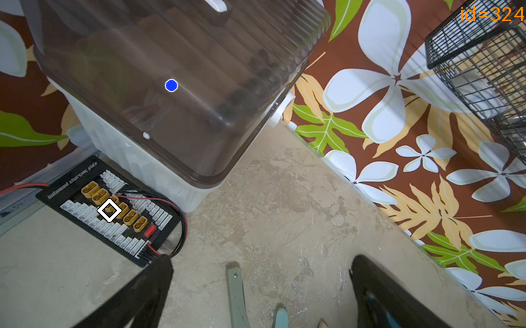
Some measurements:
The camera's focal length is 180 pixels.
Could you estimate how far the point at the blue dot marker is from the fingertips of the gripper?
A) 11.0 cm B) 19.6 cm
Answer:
A
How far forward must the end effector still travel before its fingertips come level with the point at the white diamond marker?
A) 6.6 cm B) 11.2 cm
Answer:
B
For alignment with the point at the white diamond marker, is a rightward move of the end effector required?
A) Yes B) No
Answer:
B
